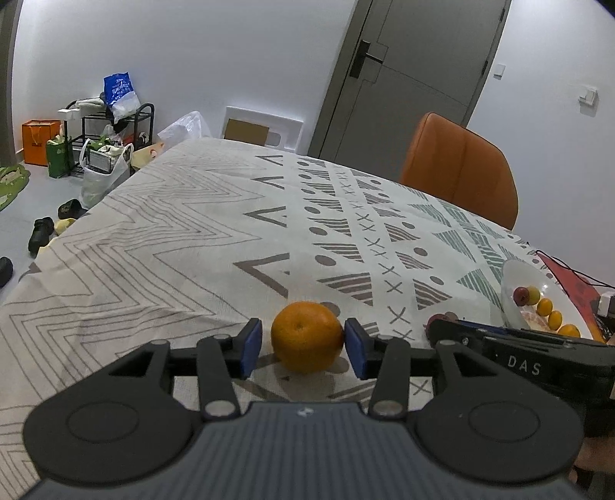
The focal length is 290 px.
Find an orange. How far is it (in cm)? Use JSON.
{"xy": [306, 332], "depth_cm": 13.7}
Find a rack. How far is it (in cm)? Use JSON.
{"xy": [142, 115], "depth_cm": 131.0}
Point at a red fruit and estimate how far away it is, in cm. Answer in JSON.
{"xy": [519, 295], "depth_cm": 27.5}
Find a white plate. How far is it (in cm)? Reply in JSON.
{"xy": [519, 273], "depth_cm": 29.7}
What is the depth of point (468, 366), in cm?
7.7
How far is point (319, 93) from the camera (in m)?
1.389
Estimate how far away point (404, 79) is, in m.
1.310
